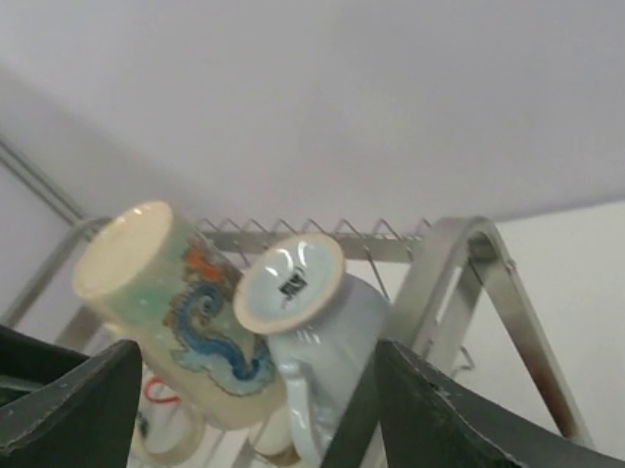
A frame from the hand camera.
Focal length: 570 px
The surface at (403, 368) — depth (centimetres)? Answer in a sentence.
The distance from the camera to the surface at (403, 368) is 11.8 cm.
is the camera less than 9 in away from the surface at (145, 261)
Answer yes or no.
no
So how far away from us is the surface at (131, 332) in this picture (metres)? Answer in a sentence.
The surface at (131, 332) sits 0.307 m from the camera.
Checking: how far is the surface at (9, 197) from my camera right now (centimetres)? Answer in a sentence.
In camera coordinates, the surface at (9, 197) has a depth of 94.7 cm.
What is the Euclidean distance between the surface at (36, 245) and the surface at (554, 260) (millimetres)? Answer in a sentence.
The segment joining the surface at (36, 245) and the surface at (554, 260) has a length of 836 mm.
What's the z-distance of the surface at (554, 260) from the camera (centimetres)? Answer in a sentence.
The surface at (554, 260) has a depth from the camera of 75.2 cm.
